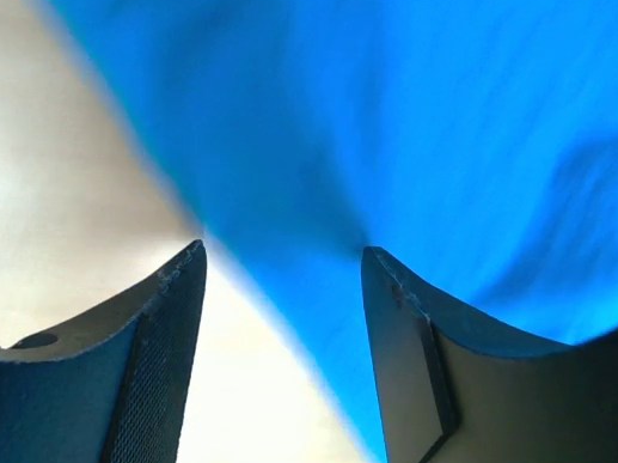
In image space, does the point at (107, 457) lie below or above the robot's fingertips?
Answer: below
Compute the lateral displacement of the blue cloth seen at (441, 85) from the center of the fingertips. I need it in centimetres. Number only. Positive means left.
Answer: -4.9
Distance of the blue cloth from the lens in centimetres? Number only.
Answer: 14.7
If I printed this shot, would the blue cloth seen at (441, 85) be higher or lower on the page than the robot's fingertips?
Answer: higher
